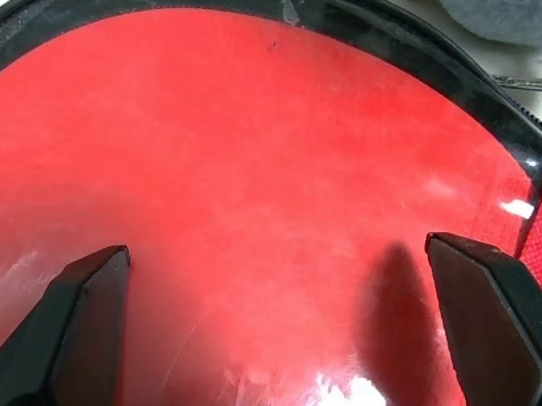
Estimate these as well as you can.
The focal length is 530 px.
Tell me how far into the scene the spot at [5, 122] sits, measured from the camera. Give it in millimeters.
about 129 millimeters

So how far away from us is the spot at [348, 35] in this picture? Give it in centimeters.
about 16.1 centimeters

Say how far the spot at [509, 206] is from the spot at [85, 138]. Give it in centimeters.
about 11.4 centimeters

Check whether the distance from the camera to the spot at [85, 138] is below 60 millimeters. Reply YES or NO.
NO

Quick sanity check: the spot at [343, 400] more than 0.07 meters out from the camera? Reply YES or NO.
YES

